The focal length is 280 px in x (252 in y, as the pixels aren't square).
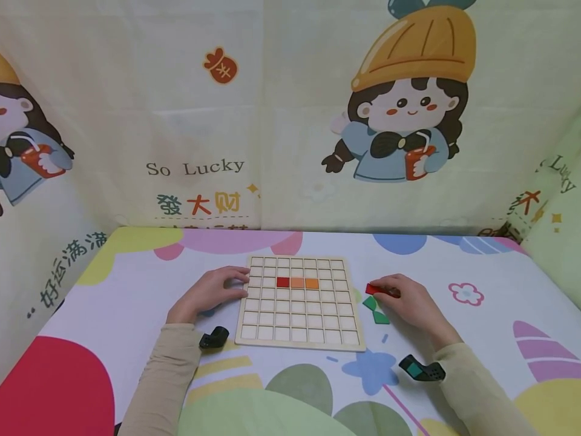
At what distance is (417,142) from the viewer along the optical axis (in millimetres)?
603

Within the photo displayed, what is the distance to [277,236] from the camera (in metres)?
0.701

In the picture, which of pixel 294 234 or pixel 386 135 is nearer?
pixel 386 135

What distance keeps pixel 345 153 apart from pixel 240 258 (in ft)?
1.133

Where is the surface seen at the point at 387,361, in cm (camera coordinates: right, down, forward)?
(15.6, 26.0, 47.4)

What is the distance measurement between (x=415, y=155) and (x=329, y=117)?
211 millimetres

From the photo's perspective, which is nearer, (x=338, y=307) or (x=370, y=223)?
(x=338, y=307)

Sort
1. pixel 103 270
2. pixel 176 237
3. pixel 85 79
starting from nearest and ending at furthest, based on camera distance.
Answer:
pixel 85 79 < pixel 103 270 < pixel 176 237

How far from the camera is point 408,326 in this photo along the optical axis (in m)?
0.493

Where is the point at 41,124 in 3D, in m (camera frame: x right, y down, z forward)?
(-0.515, -0.216, 0.532)

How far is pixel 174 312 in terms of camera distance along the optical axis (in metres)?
0.448

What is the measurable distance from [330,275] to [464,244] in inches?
13.58

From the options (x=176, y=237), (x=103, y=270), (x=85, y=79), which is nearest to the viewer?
(x=85, y=79)

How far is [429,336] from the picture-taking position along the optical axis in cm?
47.1

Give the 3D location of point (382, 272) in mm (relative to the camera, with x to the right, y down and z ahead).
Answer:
(193, 129, 615)

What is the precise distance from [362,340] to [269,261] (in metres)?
0.249

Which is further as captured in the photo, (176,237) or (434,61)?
(176,237)

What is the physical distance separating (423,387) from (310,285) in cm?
24.8

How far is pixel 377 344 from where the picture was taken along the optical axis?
1.620ft

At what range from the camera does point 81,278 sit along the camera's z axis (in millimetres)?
556

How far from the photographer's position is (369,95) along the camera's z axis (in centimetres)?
54.2

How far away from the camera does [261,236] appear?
69.9 cm

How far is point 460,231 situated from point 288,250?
45.7 centimetres
